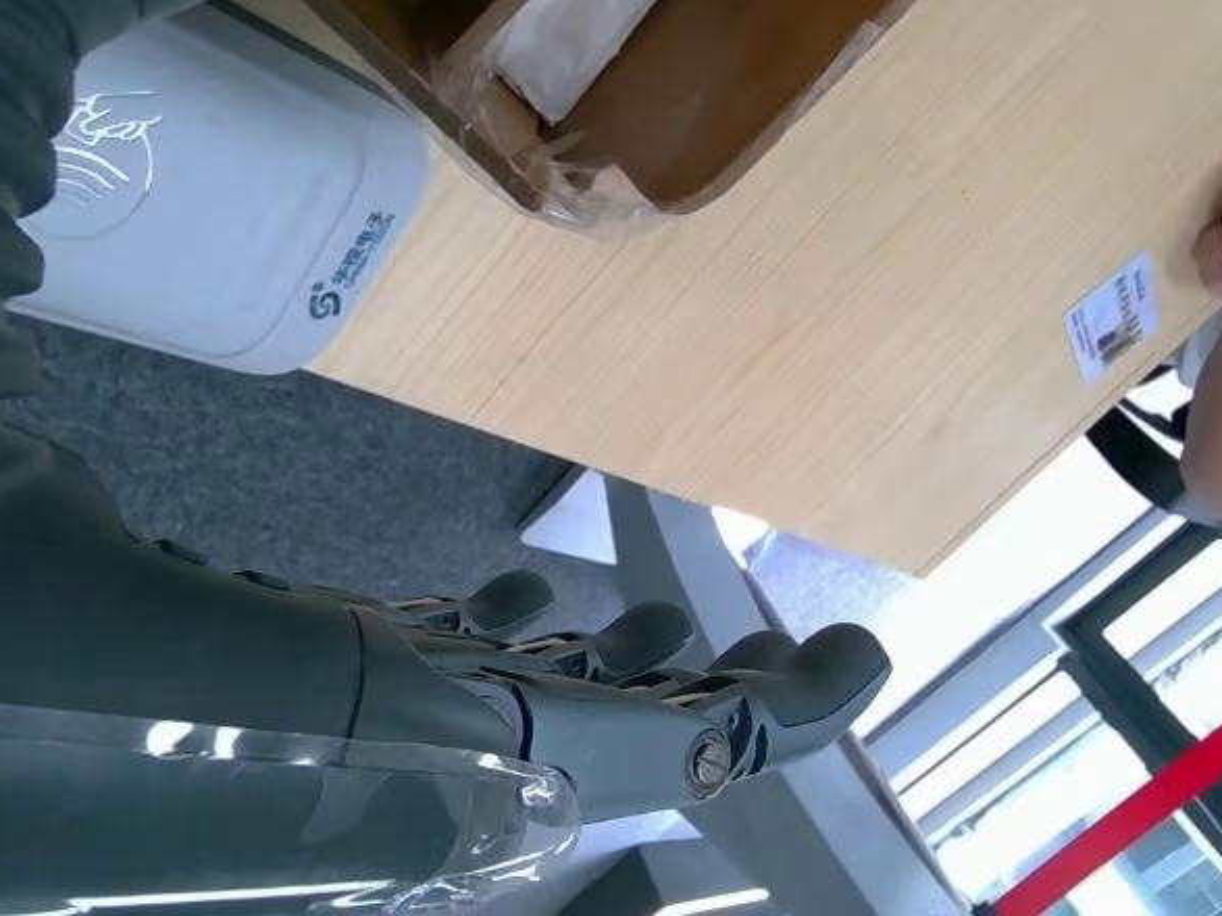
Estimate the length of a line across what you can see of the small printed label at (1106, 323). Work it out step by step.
Actual size: about 5.7 cm
Edges: (1072, 352), (1154, 285)
Size in pixels = sqrt((1154 - 1072)^2 + (352 - 285)^2) = 106 px
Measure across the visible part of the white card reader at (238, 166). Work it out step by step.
Actual size: about 8.4 cm
Edges: (171, 353), (283, 43)
Size in pixels = sqrt((283 - 171)^2 + (353 - 43)^2) = 330 px
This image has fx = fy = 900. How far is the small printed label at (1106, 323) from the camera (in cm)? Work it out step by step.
Distance = focal length * actual size / size in pixels = 900 * 5.7 / 106 = 48.4 cm
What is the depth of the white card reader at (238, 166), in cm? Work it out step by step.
Distance = focal length * actual size / size in pixels = 900 * 8.4 / 330 = 22.9 cm
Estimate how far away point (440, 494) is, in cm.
145.9
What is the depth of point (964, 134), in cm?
35.0
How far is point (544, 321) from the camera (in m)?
0.320
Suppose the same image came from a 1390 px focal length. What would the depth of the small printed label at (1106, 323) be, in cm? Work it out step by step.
Distance = focal length * actual size / size in pixels = 1390 * 5.7 / 106 = 74.7 cm
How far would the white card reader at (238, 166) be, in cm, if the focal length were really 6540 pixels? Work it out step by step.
Distance = focal length * actual size / size in pixels = 6540 * 8.4 / 330 = 166.5 cm
